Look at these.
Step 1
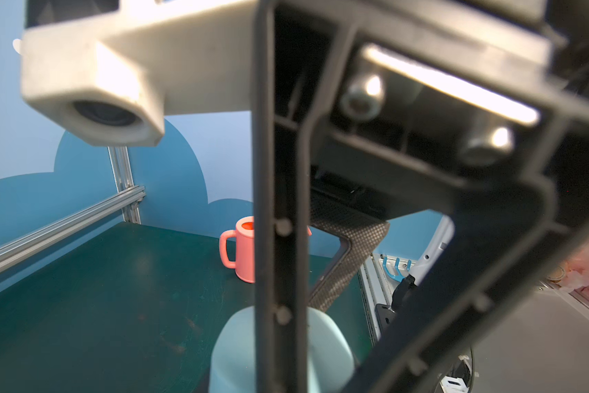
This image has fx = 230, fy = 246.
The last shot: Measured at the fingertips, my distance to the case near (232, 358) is 1.3 in.
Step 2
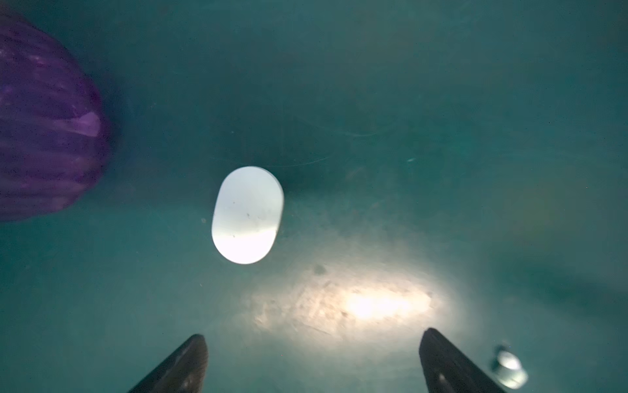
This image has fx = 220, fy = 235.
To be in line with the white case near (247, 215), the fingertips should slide 1.6 in left.
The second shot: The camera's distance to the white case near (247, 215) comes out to 5.6 in.
